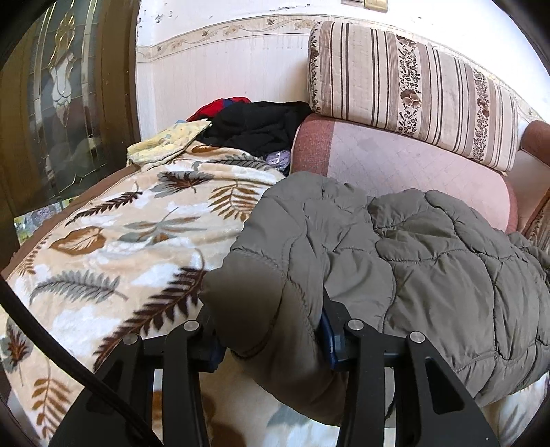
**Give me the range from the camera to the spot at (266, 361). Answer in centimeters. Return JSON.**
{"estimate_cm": 8.2}

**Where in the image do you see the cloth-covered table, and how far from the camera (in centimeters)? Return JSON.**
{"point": null, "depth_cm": null}

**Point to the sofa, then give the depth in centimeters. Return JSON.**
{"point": [395, 161], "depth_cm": 43.6}

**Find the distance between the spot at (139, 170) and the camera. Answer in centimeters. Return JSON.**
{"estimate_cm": 54.1}

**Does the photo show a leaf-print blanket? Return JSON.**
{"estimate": true}

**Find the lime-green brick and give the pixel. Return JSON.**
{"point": null}

